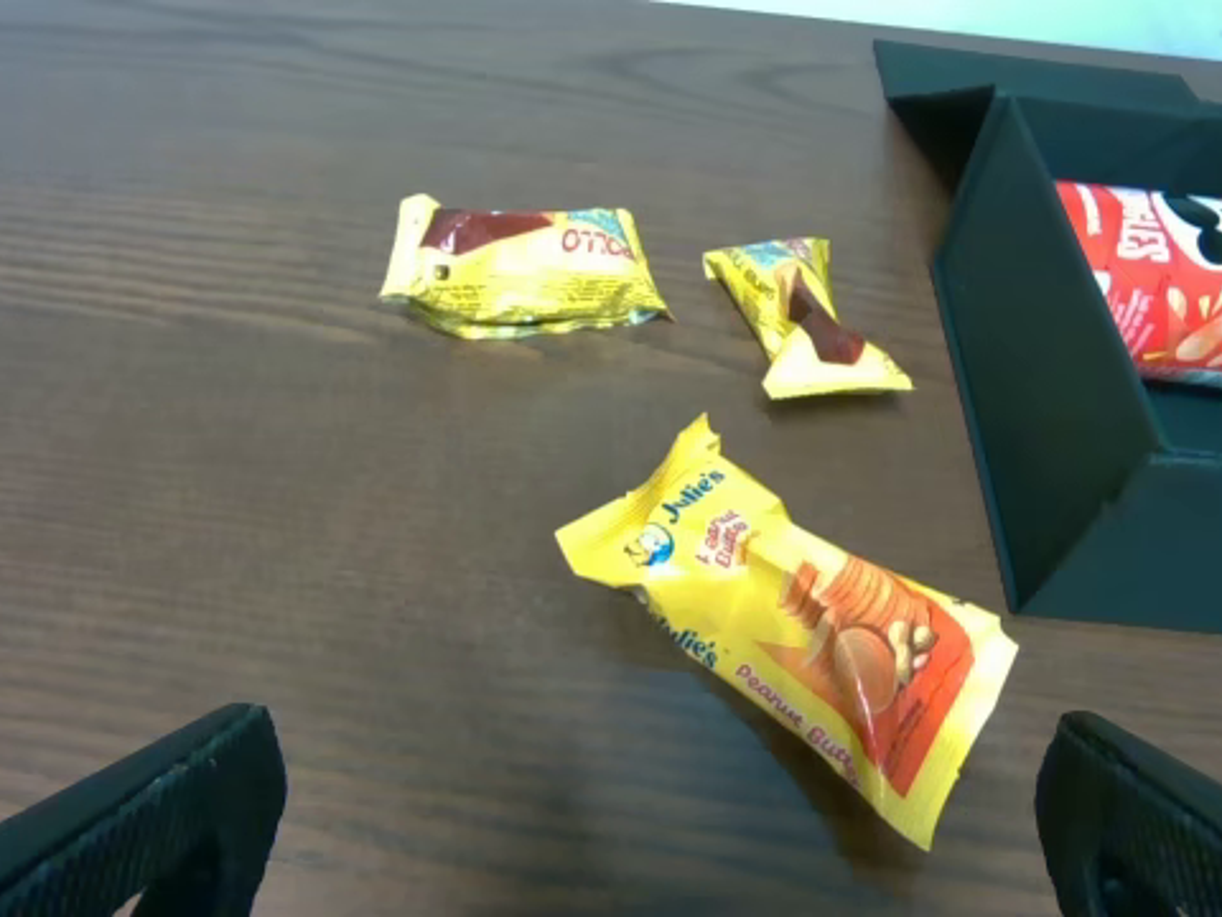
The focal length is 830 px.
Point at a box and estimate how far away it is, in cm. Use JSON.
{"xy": [1205, 510], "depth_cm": 20.5}
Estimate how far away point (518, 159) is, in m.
0.401
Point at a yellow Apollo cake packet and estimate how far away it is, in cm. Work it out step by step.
Location: (500, 271)
Edge pixels: (390, 262), (649, 281)
Size in the image = sqrt((649 - 390)**2 + (281 - 262)**2) = 260 px
Physical size ~ 9.5 cm
Distance = focal length * physical size / size in the image = 830 * 9.5 / 260 = 30.3 cm
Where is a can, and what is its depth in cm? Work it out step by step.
Location: (1218, 271)
Edge pixels: (1183, 379), (1204, 197)
Size in the image = sqrt((1204 - 1183)**2 + (379 - 197)**2) = 183 px
Physical size ~ 6.3 cm
Distance = focal length * physical size / size in the image = 830 * 6.3 / 183 = 28.6 cm
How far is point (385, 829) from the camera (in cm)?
20.1
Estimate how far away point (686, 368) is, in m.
0.314
